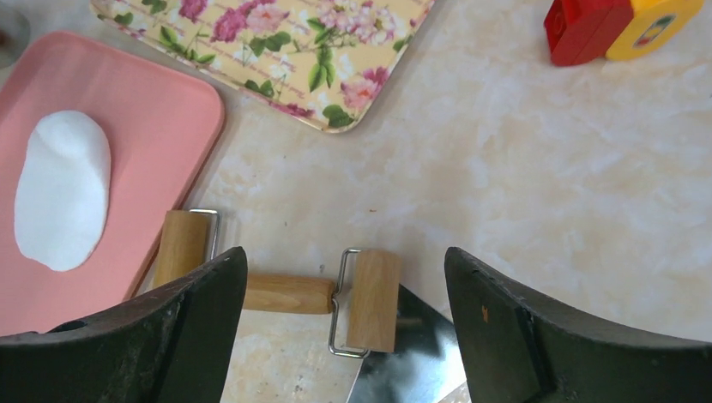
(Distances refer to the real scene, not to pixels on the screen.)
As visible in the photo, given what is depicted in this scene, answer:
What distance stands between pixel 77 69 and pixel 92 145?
0.107 metres

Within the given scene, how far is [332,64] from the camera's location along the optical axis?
30.7cm

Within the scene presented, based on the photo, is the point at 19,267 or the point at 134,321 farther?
the point at 19,267

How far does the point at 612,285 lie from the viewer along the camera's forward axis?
0.241 m

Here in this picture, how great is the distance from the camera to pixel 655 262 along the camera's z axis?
240mm

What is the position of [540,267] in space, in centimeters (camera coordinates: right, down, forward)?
(12.5, 4.5, 25.0)

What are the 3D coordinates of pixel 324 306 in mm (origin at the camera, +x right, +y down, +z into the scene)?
(-20, 68, 241)

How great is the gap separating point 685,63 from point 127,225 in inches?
17.53

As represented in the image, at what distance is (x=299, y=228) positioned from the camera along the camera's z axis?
0.281 meters

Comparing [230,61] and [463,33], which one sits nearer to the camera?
[463,33]

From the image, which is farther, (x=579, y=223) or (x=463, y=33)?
(x=463, y=33)

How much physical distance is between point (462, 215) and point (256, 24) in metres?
0.242

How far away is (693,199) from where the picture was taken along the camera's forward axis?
0.246 meters

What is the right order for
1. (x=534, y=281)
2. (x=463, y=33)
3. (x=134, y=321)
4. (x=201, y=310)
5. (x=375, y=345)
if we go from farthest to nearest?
(x=463, y=33)
(x=534, y=281)
(x=375, y=345)
(x=201, y=310)
(x=134, y=321)

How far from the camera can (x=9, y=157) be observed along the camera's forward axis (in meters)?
0.334

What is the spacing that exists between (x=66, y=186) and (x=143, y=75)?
0.116m

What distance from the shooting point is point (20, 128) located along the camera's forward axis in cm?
34.0

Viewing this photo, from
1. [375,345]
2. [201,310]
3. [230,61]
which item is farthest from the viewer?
[230,61]

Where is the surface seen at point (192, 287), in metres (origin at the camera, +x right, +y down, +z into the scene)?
(-0.043, 0.023, 0.097)

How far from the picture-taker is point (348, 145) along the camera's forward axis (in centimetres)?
29.2

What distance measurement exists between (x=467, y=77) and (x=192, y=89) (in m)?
0.231

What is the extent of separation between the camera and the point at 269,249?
281 millimetres

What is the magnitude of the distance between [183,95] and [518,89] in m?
0.278
